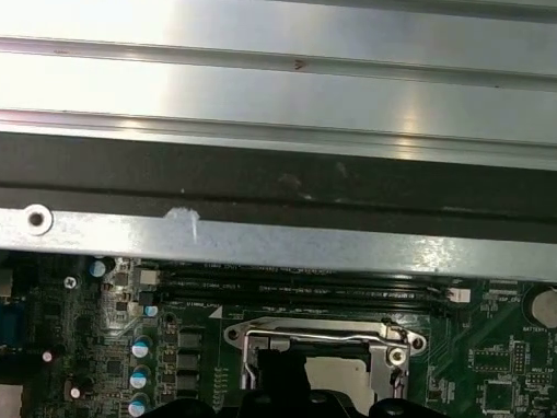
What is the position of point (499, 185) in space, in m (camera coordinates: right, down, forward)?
(0.035, -0.004, 0.072)

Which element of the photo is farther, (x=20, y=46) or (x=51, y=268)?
(x=20, y=46)

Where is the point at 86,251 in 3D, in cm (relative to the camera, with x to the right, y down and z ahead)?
(-3.0, 0.7, 6.7)

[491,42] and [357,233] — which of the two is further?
[491,42]

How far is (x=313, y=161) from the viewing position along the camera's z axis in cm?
6.8

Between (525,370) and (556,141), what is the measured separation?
13.2cm

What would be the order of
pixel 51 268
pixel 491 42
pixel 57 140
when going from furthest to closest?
pixel 491 42
pixel 51 268
pixel 57 140

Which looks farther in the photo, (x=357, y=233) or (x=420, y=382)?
(x=420, y=382)

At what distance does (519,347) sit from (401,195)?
207mm

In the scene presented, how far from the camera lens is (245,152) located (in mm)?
68

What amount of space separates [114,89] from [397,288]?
186 millimetres

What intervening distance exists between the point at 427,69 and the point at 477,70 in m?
0.030

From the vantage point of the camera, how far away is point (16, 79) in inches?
9.07

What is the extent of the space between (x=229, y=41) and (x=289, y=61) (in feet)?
0.119

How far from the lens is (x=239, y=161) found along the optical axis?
2.65 inches

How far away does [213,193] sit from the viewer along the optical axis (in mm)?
67

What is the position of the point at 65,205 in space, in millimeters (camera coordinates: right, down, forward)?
(-34, -1, 66)

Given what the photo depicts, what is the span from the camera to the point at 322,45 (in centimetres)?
24.8

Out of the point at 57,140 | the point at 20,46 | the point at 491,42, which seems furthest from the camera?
the point at 491,42

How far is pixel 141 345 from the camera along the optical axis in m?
0.205

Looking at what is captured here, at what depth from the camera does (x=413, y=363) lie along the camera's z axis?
8.93 inches

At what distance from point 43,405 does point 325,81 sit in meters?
0.227

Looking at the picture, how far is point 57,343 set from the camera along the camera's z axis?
20.9 cm
